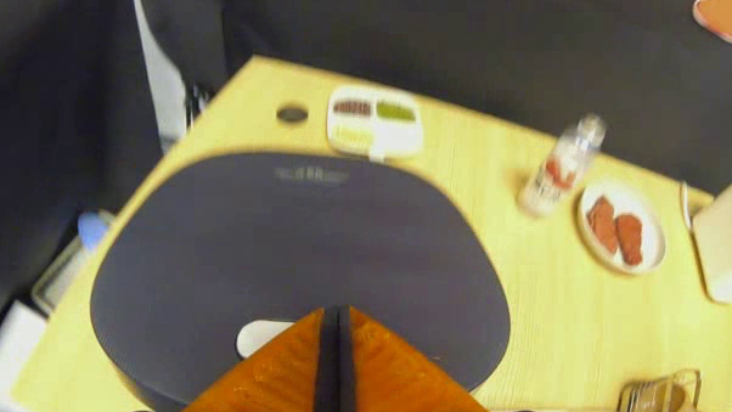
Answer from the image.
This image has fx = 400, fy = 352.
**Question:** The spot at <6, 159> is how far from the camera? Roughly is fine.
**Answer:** 0.54 m.

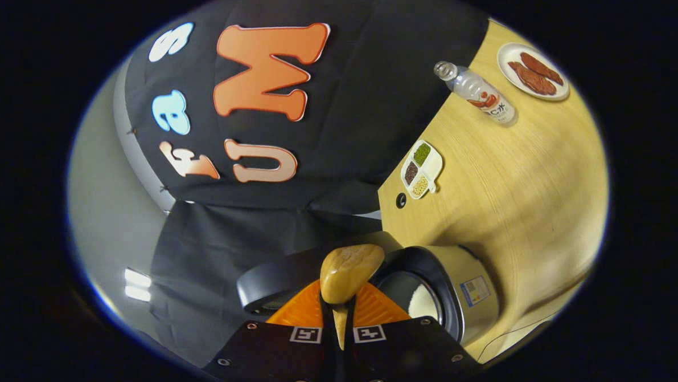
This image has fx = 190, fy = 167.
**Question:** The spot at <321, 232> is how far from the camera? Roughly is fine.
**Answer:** 0.93 m.

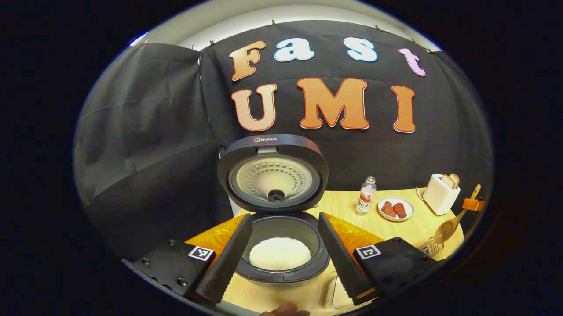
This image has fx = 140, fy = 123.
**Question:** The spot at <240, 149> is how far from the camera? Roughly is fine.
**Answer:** 0.21 m.

